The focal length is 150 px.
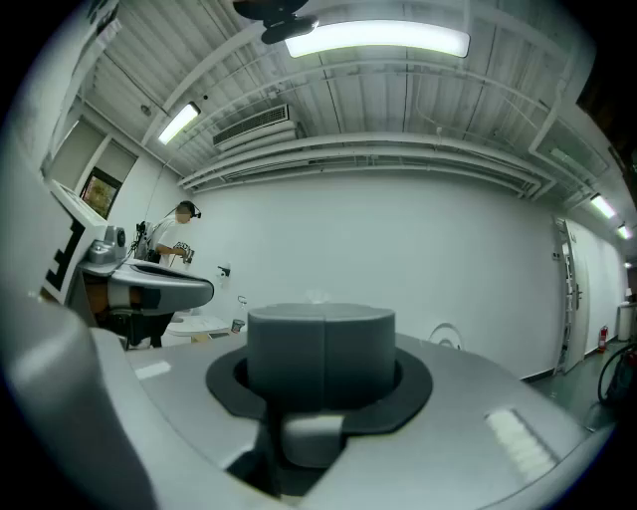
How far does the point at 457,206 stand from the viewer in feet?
3.93

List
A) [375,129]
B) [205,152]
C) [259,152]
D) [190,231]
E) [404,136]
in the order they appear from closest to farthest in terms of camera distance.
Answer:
[404,136] < [375,129] < [259,152] < [205,152] < [190,231]

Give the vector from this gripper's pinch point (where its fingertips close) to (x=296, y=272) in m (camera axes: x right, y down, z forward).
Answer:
(-0.256, 0.166, 1.416)

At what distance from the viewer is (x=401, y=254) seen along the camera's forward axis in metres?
1.27

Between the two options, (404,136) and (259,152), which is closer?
(404,136)

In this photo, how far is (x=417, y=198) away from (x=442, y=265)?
27.98 inches

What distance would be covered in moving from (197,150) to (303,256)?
8.474 ft

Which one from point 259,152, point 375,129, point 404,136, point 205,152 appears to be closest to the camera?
point 404,136

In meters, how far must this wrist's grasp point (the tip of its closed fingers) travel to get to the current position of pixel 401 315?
1.32

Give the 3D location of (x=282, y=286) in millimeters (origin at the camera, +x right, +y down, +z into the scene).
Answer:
(-415, 370, 1525)

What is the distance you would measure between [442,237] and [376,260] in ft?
2.23

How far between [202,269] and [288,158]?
6.859ft

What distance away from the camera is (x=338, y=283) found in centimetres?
136.5

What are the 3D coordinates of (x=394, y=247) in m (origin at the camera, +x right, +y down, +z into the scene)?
(0.673, -0.034, 1.302)

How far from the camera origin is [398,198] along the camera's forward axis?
1.41m

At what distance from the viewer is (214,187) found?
2468mm

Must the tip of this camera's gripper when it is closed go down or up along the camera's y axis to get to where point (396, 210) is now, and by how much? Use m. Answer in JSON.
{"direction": "up", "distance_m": 0.459}

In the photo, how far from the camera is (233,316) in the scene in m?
1.61

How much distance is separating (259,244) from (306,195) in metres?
0.83

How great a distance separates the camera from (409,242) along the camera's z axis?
127.0 cm

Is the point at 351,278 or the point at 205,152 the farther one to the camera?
the point at 205,152

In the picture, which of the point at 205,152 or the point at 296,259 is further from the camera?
the point at 205,152

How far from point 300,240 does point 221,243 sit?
134.0 centimetres

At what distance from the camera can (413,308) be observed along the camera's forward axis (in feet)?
3.64

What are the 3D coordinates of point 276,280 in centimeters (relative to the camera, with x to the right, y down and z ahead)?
(-49.1, 31.6, 156.6)

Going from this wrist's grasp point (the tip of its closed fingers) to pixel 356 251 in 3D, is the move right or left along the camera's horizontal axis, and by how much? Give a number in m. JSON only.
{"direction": "right", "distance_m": 0.340}

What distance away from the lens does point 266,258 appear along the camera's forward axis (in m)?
1.69
